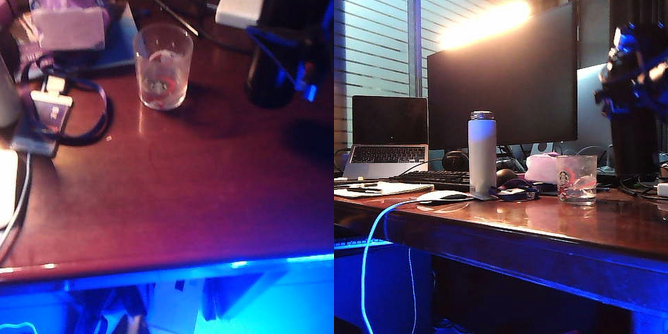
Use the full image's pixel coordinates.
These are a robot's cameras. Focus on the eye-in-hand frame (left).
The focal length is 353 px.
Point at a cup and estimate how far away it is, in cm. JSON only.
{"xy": [162, 65], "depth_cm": 45.4}
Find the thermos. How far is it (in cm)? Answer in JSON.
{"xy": [268, 72], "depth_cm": 41.2}
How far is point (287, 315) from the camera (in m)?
1.24
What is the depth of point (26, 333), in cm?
117.6
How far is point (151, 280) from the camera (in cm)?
43.6
